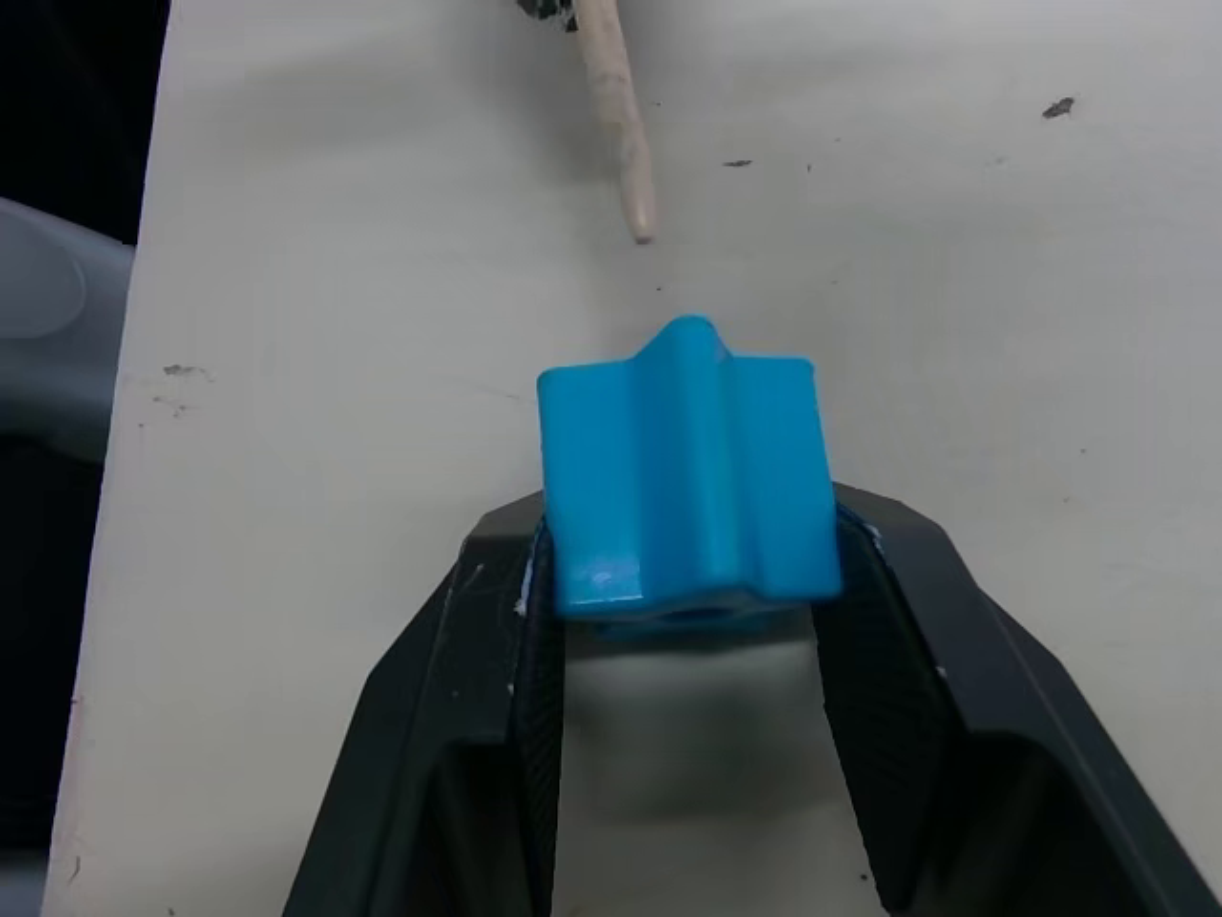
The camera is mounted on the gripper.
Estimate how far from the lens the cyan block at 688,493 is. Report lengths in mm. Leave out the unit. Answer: 73
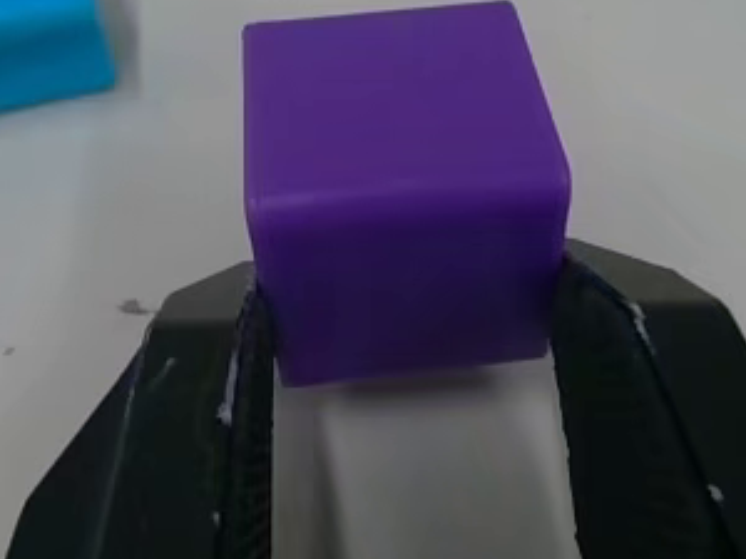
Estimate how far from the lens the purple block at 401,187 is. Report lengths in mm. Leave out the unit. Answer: 87
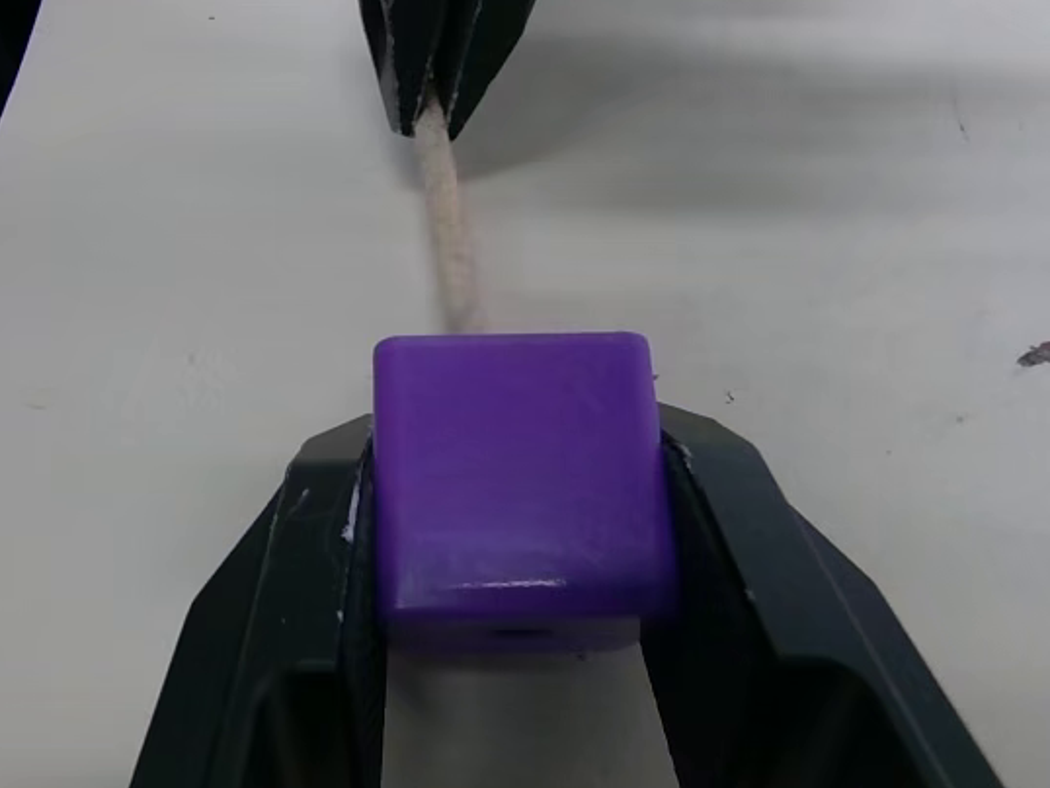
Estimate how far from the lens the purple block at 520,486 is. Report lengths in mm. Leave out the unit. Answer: 73
